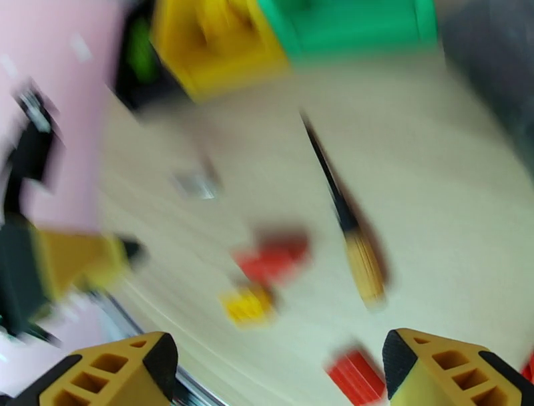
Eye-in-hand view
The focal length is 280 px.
The axial distance from the jaws to the yellow brick at pixel 249,303 is 0.14 meters.
Projected onto the approach axis, the distance from the fingertips to the red brick at pixel 274,258 comes to 0.13 meters.
To center on the yellow brick at pixel 249,303, the arm must translate left.
